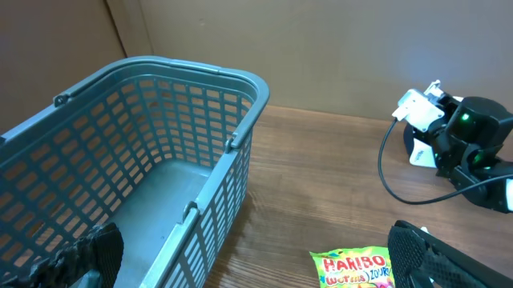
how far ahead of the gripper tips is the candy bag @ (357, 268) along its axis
approximately 0.227 meters
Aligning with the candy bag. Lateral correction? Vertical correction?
right 0.168 meters, down 0.306 meters
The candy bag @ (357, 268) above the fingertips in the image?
no
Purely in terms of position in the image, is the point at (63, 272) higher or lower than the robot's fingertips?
lower
